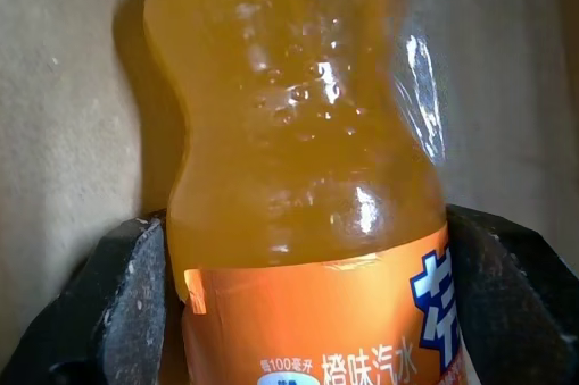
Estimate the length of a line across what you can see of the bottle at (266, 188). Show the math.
Physical size: about 5.3 cm
Edge pixels: (171, 200), (433, 167)
Size in the image = sqrt((433 - 171)^2 + (200 - 167)^2) = 264 px
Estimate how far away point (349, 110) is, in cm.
8.4
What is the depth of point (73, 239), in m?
0.090
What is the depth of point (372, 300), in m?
0.076
